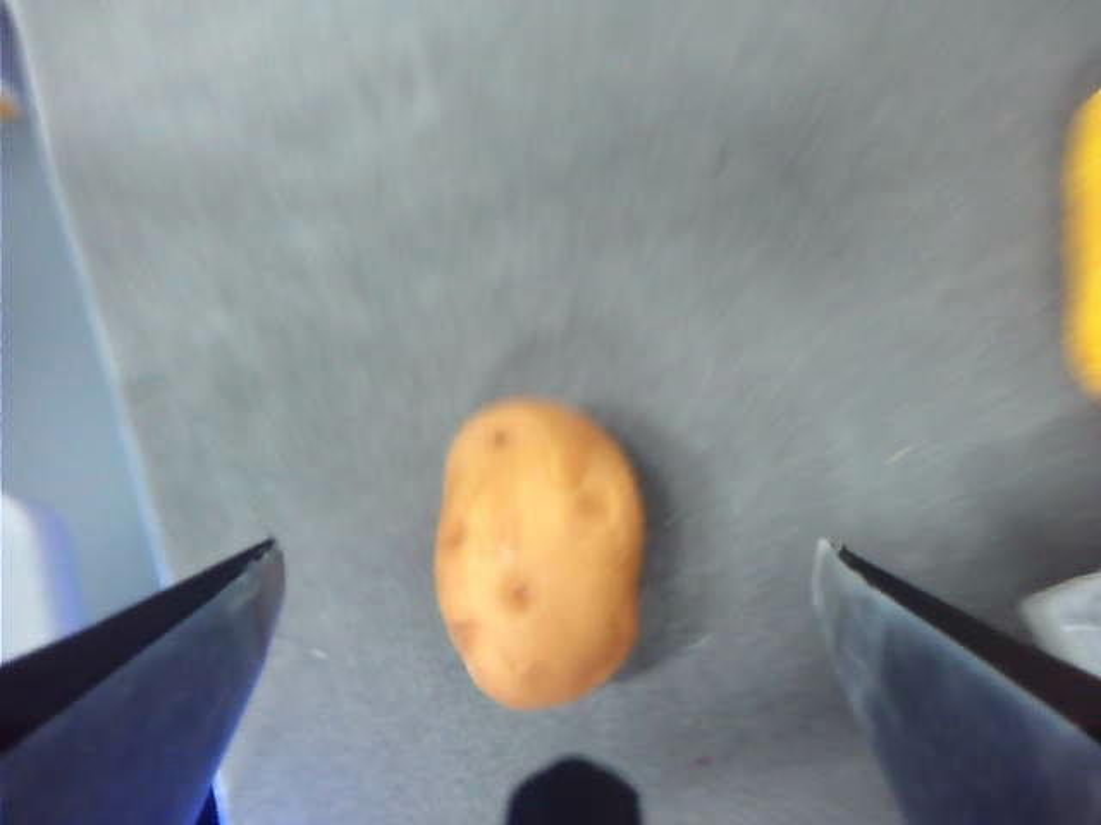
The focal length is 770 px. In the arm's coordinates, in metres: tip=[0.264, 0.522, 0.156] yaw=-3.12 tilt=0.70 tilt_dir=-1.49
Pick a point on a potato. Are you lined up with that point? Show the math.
Potato: at (539, 549)
Going straight down, the gripper lands at: (574, 601)
Gap right in the image ≈ -0.010 m
Gap up in the image ≈ 0.013 m
Image right, in the arm's axes = (cos(yaw), sin(yaw)) = (cos(-3.12), sin(-3.12)) = (-1.000, -0.022)
Image up, in the arm's axes = (-sin(yaw), cos(yaw)) = (0.022, -1.000)
Move = gap right × image right + gap up × image up = -0.010 × (-1.000, -0.022) + 0.013 × (0.022, -1.000) = (0.010, -0.013) m
New position = tip + move = (0.264, 0.522) + (0.010, -0.013) = (0.274, 0.509) m
Distance to move = √(0.010² + (-0.013)²) = 0.016 m
Lined up (within 0.02 m)? 0.016 < 0.02, so yes
